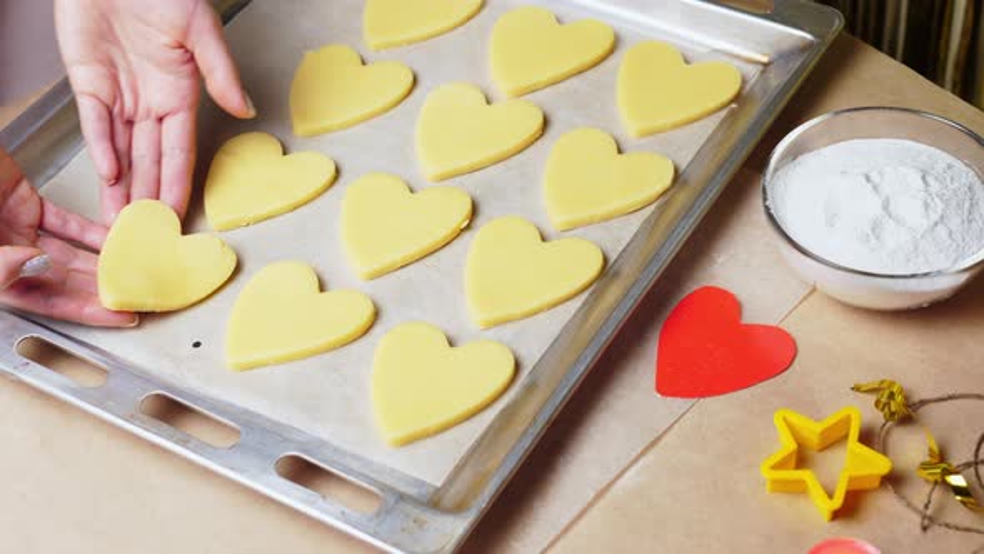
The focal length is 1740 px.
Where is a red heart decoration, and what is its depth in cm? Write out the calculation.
Pixel: (716, 347)
Endpoints: (657, 351), (794, 346)
Size in the image = sqrt((794 - 657)**2 + (351 - 346)**2) = 137 px
Real size ~ 6.7 cm
Distance = focal length * real size / size in the image = 1740 * 6.7 / 137 = 85.1 cm
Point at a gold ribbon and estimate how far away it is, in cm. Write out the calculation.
Pixel: (888, 399)
Endpoints: (864, 382), (911, 416)
Size in the image = sqrt((911 - 864)**2 + (416 - 382)**2) = 58 px
Real size ~ 2.7 cm
Distance = focal length * real size / size in the image = 1740 * 2.7 / 58 = 81.0 cm
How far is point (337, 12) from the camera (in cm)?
106.8
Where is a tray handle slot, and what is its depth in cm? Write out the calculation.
Pixel: (329, 483)
Endpoints: (277, 461), (381, 506)
Size in the image = sqrt((381 - 277)**2 + (506 - 461)**2) = 113 px
Real size ~ 5.4 cm
Distance = focal length * real size / size in the image = 1740 * 5.4 / 113 = 83.2 cm
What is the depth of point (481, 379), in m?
0.845
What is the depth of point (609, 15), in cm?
104.0
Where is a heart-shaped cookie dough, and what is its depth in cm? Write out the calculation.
Pixel: (292, 317)
Endpoints: (227, 331), (371, 302)
Size in the image = sqrt((371 - 227)**2 + (331 - 302)**2) = 147 px
Real size ~ 7.4 cm
Distance = focal length * real size / size in the image = 1740 * 7.4 / 147 = 87.6 cm
